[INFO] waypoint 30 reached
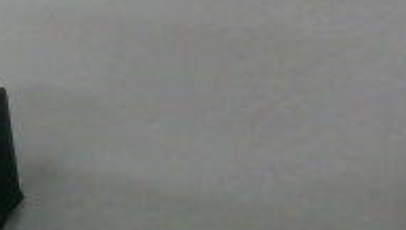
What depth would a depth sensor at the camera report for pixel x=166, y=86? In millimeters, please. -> 108mm
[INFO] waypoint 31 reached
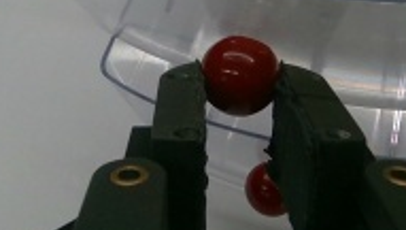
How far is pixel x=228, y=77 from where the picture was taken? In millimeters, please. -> 107mm
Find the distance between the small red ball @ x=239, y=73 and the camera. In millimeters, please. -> 107mm
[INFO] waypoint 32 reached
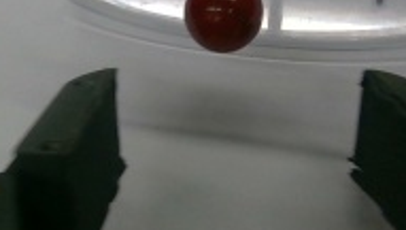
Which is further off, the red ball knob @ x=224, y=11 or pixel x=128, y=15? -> Pixel x=128, y=15
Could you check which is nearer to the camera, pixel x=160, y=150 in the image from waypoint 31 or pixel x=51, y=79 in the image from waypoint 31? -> Pixel x=160, y=150 in the image from waypoint 31
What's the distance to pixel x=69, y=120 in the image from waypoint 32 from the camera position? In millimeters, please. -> 74mm
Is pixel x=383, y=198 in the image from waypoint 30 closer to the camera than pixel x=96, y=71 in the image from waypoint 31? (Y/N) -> Y
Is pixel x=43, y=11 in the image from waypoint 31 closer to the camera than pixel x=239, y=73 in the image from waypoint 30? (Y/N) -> N
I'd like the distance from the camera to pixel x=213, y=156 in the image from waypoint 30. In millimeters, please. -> 103mm
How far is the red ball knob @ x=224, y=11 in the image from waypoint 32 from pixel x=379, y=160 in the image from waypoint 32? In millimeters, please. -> 41mm
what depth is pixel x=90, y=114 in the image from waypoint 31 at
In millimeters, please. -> 219mm
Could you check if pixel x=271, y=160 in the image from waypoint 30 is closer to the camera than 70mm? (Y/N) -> N
